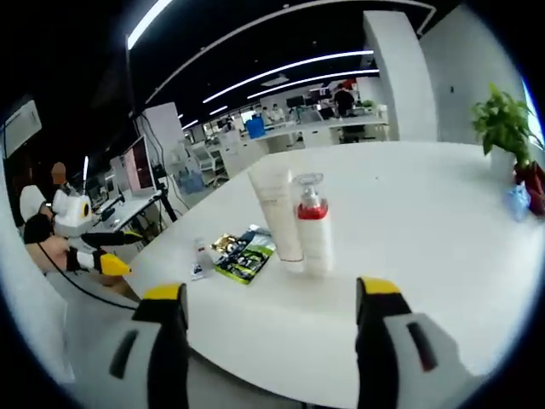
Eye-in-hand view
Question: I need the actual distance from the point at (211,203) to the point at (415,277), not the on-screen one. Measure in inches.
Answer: Straight line: 28.2 in.

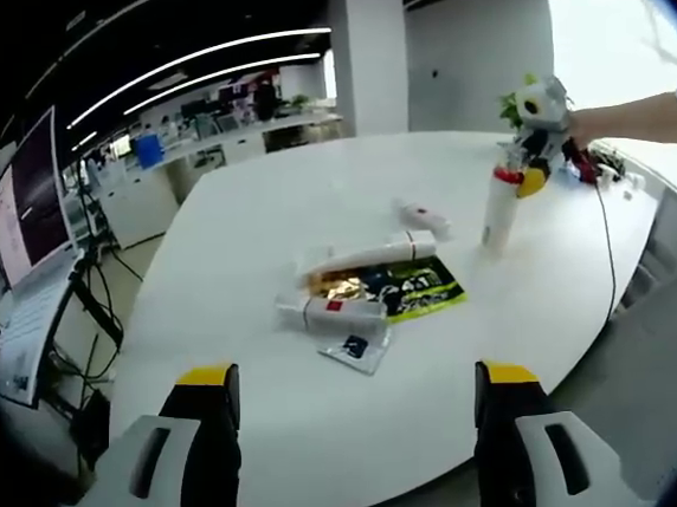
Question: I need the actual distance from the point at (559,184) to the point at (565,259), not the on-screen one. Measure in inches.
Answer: Straight line: 18.9 in.

